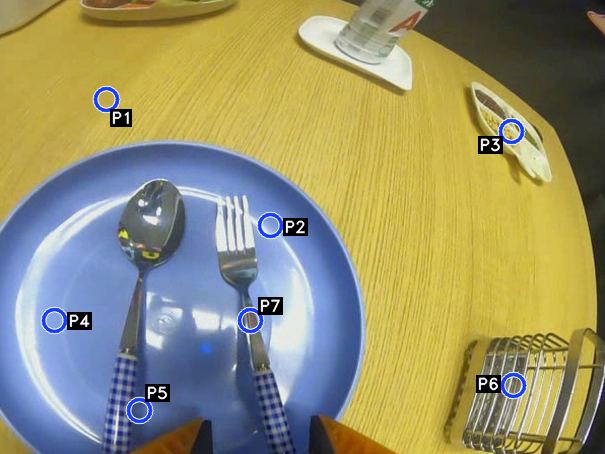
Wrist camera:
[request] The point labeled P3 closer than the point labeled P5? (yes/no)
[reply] No.
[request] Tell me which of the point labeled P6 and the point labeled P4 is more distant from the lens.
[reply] The point labeled P6.
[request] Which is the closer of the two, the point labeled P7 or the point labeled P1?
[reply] The point labeled P7.
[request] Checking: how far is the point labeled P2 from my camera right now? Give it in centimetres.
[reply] About 19.3 cm.
